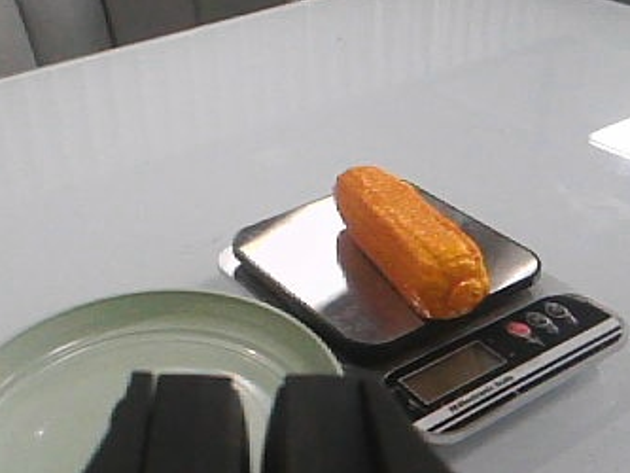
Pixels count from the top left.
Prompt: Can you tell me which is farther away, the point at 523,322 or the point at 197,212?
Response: The point at 197,212 is further away.

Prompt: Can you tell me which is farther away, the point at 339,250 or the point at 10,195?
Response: The point at 10,195 is further away.

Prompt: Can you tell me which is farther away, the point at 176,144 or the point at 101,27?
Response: The point at 101,27 is further away.

